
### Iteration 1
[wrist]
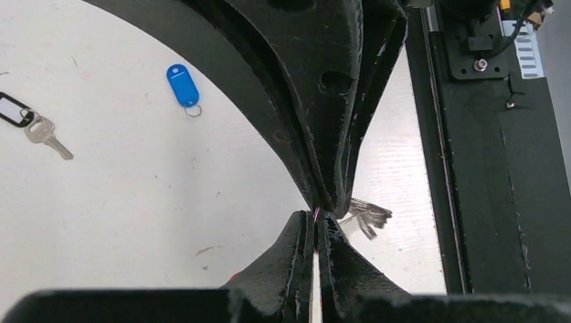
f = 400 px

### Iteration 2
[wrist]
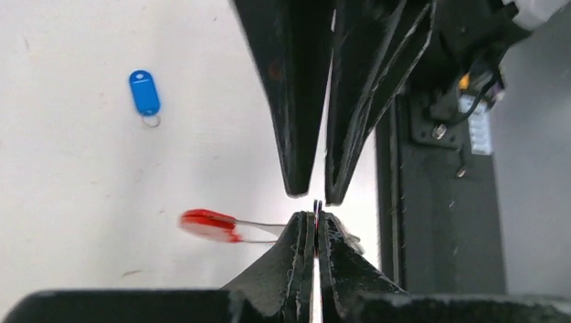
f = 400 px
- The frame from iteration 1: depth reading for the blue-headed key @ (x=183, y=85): 41.2 cm.
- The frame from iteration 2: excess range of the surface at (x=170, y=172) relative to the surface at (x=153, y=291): 34.5 cm.
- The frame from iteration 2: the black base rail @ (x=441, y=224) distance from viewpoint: 42.7 cm.
